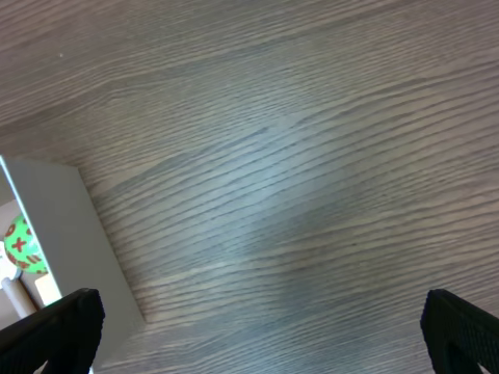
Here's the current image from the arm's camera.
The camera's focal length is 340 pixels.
The green ball at (23, 252) sits 298 mm from the camera.
For the fingers to line up with the green ball at (23, 252), the hand should shift 209 mm to the left.
